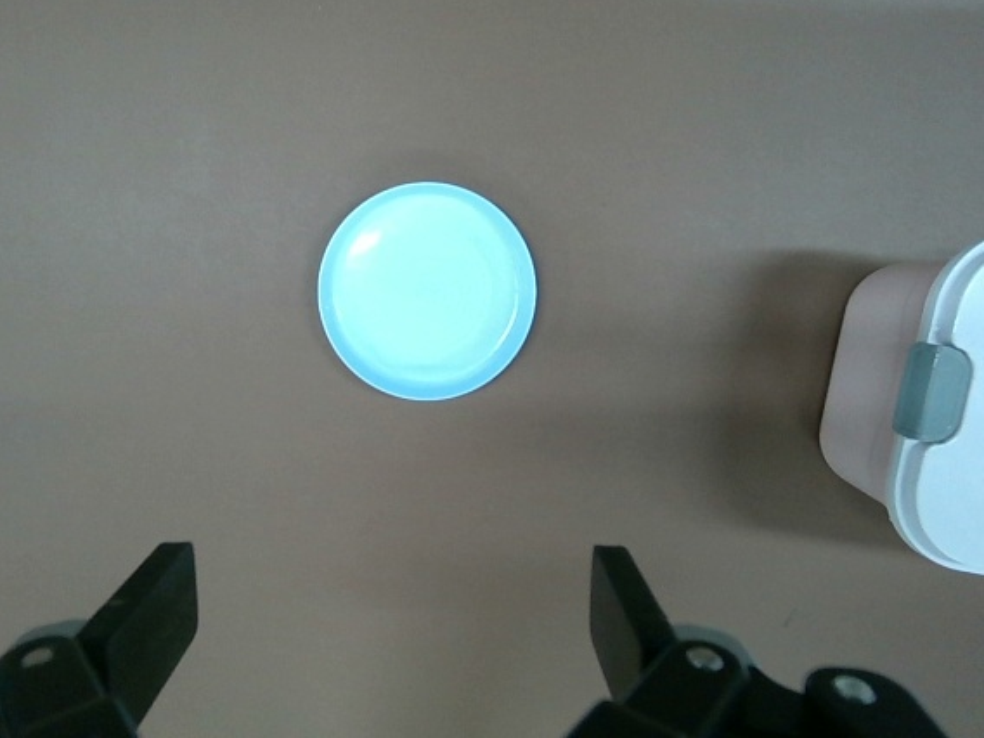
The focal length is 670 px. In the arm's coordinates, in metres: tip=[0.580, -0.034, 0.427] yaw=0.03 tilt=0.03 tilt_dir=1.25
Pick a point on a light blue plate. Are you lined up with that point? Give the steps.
Light blue plate: pixel (427, 291)
Spot straight below the gripper: (419, 372)
Offset right in the image ≈ 0.008 m
Offset up in the image ≈ 0.070 m
Image right, in the arm's axes = (cos(yaw), sin(yaw)) = (cos(0.03), sin(0.03)) = (1.000, 0.030)
Image up, in the arm's axes = (-sin(yaw), cos(yaw)) = (-0.030, 1.000)
Move = offset right × image right + offset up × image up = 0.008 × (1.000, 0.030) + 0.070 × (-0.030, 1.000) = (0.006, 0.070) m
Target = tip + move = (0.580, -0.034) + (0.006, 0.070) = (0.586, 0.036) m
Length of the move = √(0.006² + 0.070²) = 0.070 m
Lined up (within 0.02 m)? 0.070 ≥ 0.02, so no
